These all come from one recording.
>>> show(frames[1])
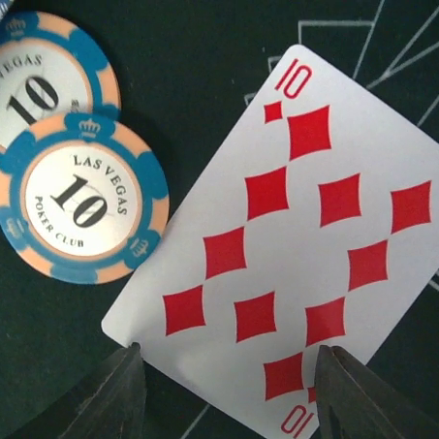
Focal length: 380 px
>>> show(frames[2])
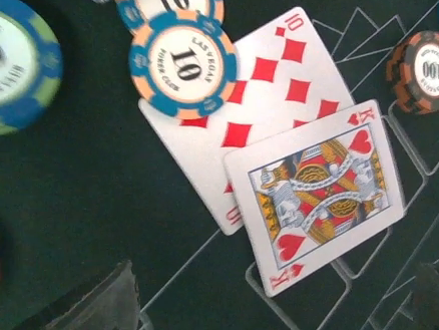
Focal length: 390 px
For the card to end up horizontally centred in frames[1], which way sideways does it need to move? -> left
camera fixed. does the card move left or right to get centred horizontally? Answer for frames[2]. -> left
